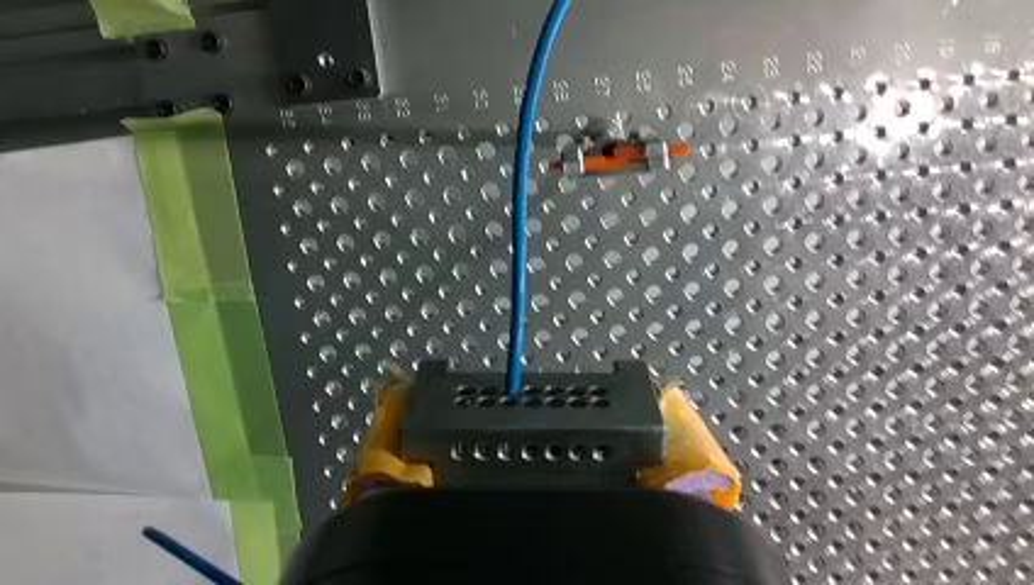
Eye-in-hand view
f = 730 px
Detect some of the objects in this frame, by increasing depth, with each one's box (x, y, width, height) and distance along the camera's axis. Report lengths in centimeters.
- black metal plate: [268, 0, 112, 102]; 36.2 cm
- green tape strip: [124, 110, 176, 465]; 38.6 cm
- white paper sheet: [0, 136, 210, 361]; 42.7 cm
- green tape strip: [229, 502, 51, 83]; 43.8 cm
- white paper sheet: [0, 492, 239, 93]; 46.2 cm

